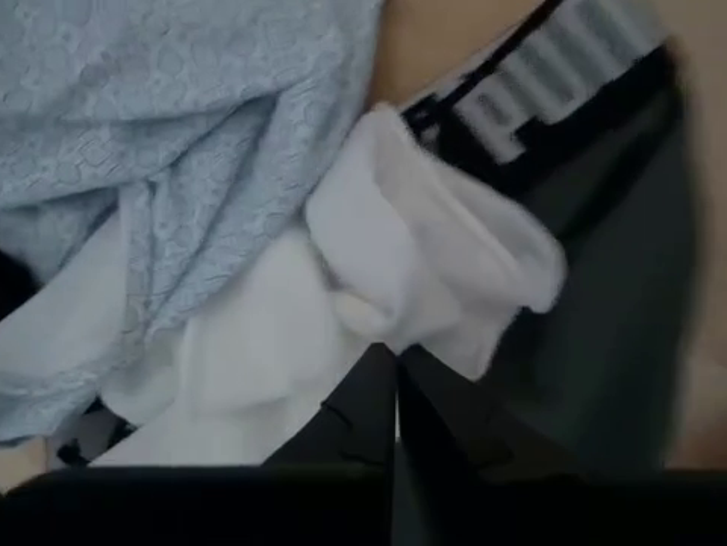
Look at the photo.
Question: What distance separates the spot at column 330, row 325 from the spot at column 412, row 181 in centimetres? Just the number.
Answer: 4.6

Question: Which one is farther, camera-wise: the spot at column 35, row 251 or the spot at column 592, row 153?
Answer: spot at column 35, row 251

Question: Please compute the straight-line distance between the spot at column 592, row 153 and the spot at column 661, row 426. (in centimetres) Just the number.
Answer: 8.4

Question: Of the spot at column 512, row 237 and the spot at column 397, row 44, which one is farther from the camera?
Answer: spot at column 397, row 44

